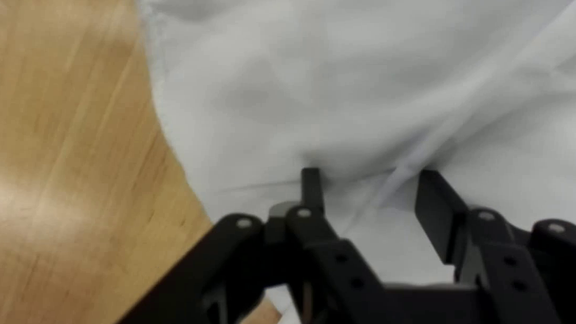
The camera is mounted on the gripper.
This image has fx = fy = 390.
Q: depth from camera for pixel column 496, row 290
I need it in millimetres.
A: 83 millimetres
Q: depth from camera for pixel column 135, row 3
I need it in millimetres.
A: 159 millimetres
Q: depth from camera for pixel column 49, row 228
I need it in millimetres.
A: 202 millimetres
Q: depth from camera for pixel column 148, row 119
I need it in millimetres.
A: 178 millimetres
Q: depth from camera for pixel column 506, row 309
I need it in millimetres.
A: 76 millimetres
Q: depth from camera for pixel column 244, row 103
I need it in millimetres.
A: 162 millimetres
